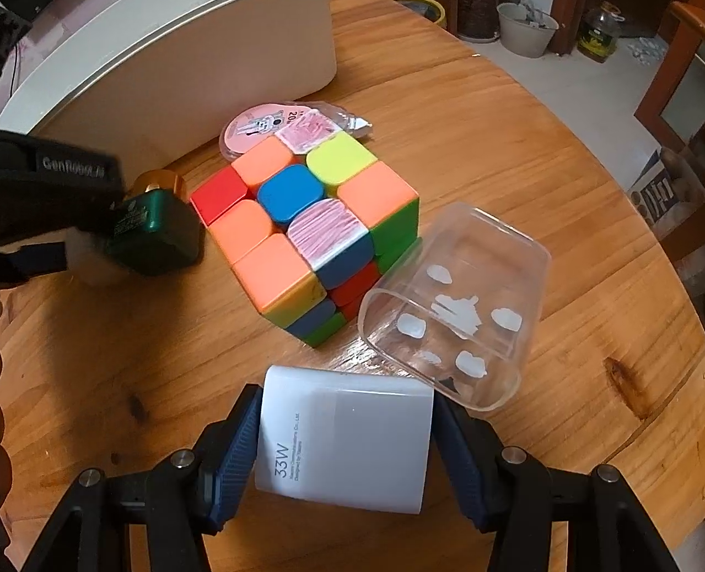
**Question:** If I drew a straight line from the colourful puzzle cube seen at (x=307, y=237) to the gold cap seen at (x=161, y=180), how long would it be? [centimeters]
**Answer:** 11.1

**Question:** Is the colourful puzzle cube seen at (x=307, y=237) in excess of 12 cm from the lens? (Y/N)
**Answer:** N

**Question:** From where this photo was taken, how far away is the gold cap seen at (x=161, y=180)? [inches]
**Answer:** 5.8

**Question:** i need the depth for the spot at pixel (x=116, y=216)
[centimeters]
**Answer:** 12.7

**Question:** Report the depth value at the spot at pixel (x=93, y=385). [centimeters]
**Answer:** 14.1

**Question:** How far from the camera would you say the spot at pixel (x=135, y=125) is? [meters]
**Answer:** 0.139

